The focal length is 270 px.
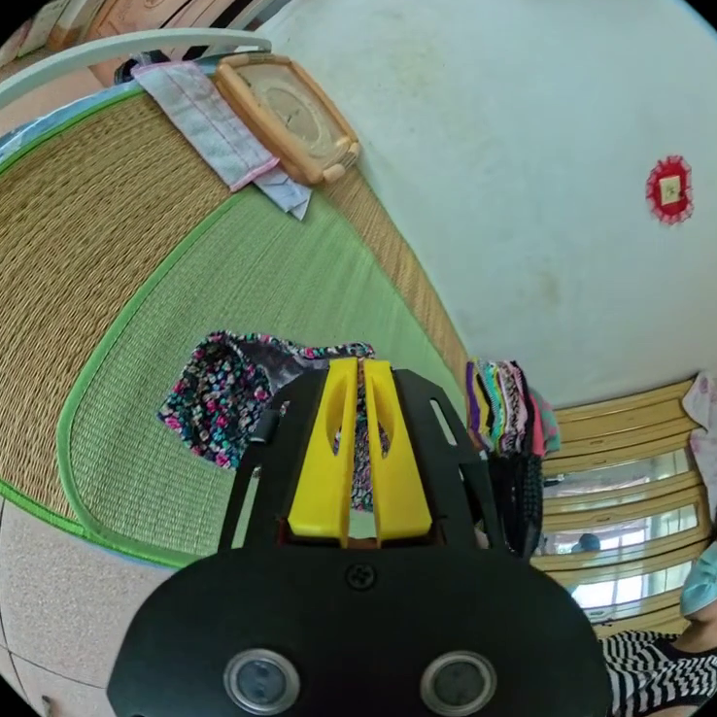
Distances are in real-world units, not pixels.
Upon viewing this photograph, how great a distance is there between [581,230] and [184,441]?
1245 millimetres

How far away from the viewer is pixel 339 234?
0.651m

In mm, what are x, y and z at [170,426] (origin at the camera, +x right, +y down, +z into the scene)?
(-221, 77, 273)

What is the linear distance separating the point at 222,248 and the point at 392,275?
0.565 meters

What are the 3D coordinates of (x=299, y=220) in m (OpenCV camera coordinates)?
(-0.125, -0.295, 0.539)

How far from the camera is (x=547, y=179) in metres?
0.643

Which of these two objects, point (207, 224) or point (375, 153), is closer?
point (207, 224)

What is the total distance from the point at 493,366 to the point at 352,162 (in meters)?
1.146

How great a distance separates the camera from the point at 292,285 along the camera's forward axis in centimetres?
49.3

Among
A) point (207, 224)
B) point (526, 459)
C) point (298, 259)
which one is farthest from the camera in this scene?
point (526, 459)

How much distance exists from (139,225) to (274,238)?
0.808ft

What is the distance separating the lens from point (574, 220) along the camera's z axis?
717 millimetres

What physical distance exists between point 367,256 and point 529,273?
0.704 m

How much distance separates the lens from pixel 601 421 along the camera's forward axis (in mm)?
1427

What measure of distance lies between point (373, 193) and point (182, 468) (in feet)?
3.098

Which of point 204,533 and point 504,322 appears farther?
point 504,322

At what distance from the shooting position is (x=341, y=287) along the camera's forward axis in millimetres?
613

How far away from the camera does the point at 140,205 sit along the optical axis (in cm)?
27.4

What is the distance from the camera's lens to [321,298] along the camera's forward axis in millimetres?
548

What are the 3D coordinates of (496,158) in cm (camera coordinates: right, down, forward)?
(41.7, -61.5, 65.1)

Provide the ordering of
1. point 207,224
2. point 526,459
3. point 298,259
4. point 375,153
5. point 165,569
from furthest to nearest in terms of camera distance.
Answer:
1. point 526,459
2. point 375,153
3. point 298,259
4. point 207,224
5. point 165,569

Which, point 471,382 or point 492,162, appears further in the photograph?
point 471,382

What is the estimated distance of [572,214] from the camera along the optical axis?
0.703m
